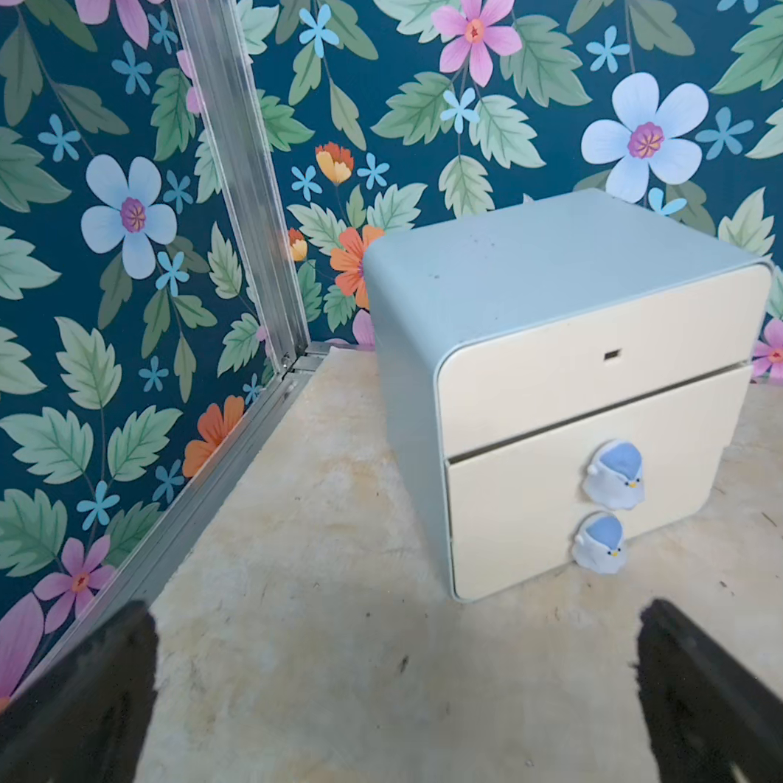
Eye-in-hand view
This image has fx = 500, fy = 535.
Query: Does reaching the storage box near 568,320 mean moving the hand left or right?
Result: right
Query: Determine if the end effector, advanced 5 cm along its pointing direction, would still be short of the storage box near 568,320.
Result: yes
